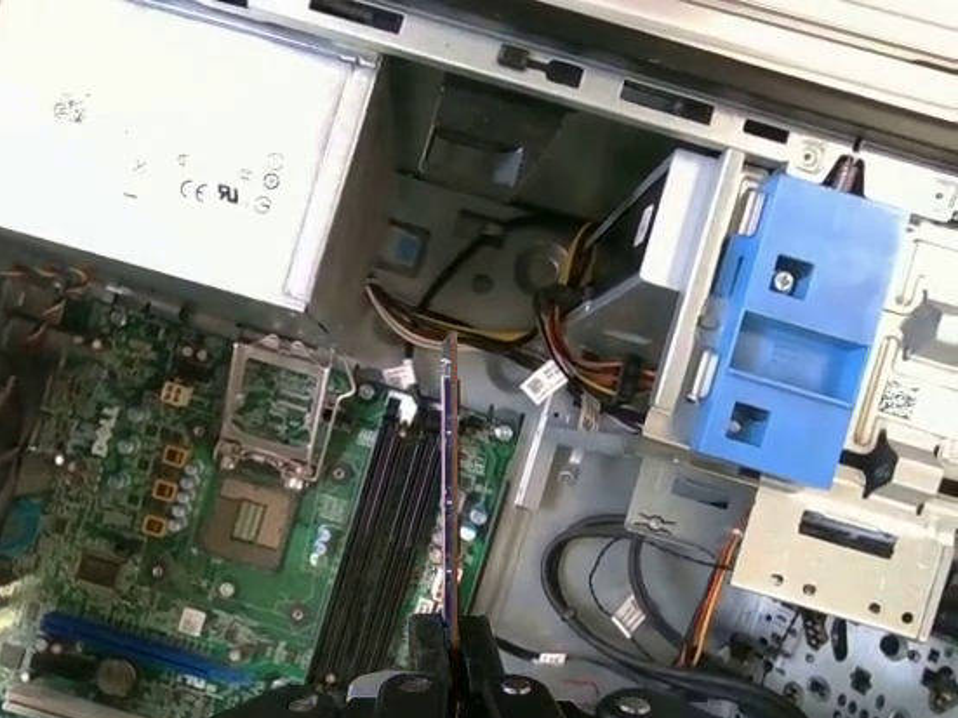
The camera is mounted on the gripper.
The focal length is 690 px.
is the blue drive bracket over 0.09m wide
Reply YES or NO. NO
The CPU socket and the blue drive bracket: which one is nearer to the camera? the blue drive bracket
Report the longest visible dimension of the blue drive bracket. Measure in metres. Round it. approx. 0.08m
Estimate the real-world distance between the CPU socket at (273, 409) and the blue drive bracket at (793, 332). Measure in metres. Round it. approx. 0.23m
